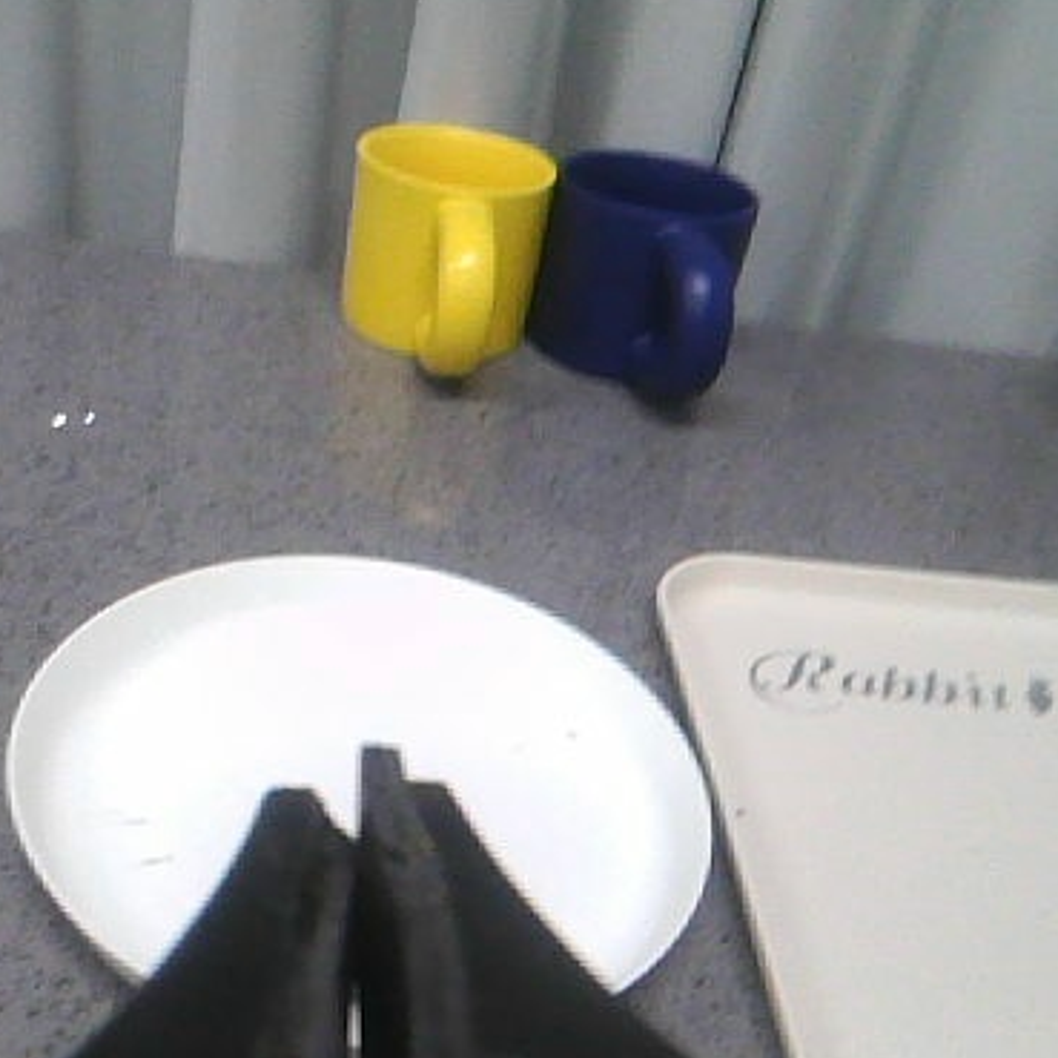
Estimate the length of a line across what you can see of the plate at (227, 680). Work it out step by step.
True size ~ 18.5 cm
Opposite edges: (7, 761), (700, 777)
Apparent size = sqrt((700 - 7)**2 + (777 - 761)**2) = 693 px
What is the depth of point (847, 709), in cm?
44.1
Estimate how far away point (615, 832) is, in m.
0.386
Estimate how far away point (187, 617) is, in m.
0.431
